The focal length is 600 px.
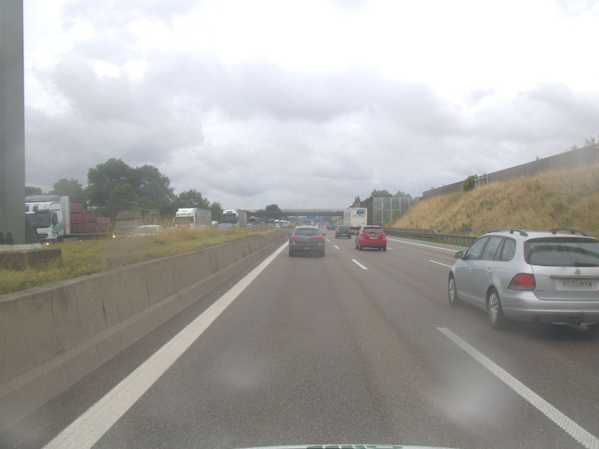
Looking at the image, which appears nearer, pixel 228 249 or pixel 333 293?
pixel 333 293

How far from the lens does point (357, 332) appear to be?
863cm

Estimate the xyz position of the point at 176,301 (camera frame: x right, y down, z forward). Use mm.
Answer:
(-2050, 1232, 10205)

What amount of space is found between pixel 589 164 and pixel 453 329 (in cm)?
5079

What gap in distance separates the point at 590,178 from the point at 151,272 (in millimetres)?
46790

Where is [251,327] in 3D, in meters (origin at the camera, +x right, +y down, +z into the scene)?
(-0.70, 1.43, 8.83)

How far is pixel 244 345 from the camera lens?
7.68m

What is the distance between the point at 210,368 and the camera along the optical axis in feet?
21.3

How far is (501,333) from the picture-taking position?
848 centimetres

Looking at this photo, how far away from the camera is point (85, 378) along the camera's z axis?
5990mm

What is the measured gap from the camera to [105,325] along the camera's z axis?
22.5 feet

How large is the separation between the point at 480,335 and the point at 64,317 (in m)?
5.57

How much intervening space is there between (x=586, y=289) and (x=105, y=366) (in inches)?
216

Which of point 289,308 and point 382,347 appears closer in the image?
point 382,347

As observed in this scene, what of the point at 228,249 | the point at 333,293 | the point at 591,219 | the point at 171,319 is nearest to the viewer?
the point at 171,319

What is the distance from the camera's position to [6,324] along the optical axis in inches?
187

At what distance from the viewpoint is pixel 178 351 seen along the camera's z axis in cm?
736

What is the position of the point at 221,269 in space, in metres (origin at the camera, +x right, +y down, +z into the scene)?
(-2.05, 1.12, 15.99)

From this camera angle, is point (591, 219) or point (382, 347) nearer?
point (382, 347)

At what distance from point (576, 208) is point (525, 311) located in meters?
37.5

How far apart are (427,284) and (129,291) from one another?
31.4 feet

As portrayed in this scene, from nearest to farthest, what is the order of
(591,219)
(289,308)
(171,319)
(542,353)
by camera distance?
1. (542,353)
2. (171,319)
3. (289,308)
4. (591,219)

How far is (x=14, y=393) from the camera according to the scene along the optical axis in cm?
462
